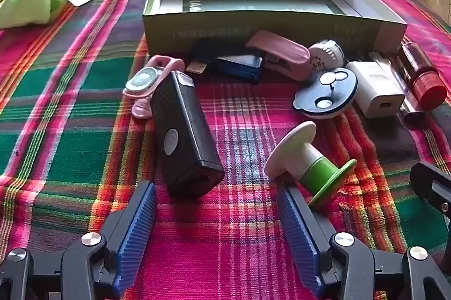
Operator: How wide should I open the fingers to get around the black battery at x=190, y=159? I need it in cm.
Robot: 2.7 centimeters
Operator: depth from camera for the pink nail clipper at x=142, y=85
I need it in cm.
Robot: 14.8 centimeters
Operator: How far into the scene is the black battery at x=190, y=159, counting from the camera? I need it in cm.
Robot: 11.1 centimeters
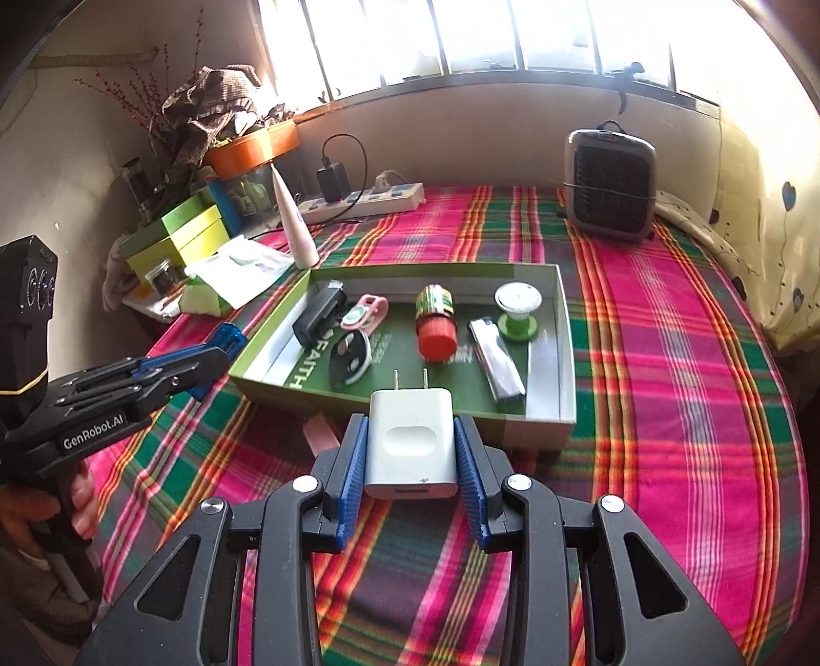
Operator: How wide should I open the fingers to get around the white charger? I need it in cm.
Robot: 3.0 centimeters
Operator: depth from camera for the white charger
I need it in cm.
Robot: 10.5 centimeters
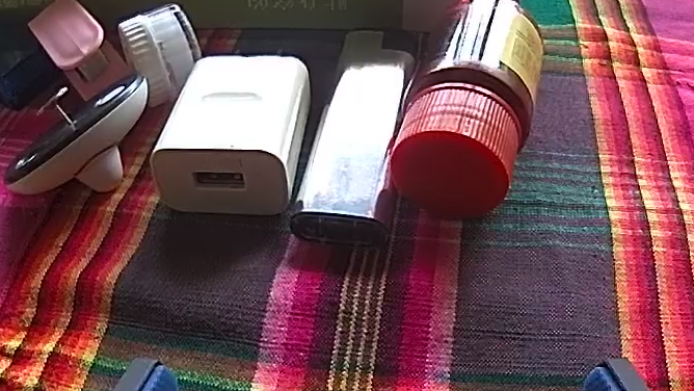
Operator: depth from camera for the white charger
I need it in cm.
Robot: 14.1 centimeters
